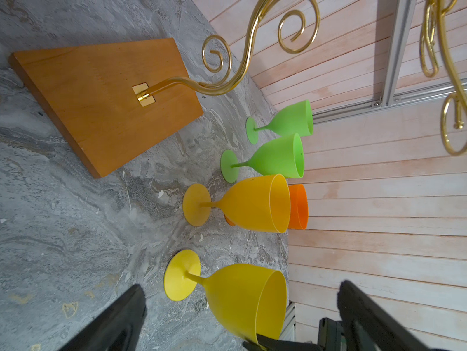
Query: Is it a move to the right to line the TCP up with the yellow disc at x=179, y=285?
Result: Nope.
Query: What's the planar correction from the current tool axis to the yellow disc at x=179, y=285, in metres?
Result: Left: 0.099 m; down: 0.196 m.
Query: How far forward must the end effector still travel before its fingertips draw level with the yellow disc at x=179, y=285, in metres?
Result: Approximately 0.147 m.
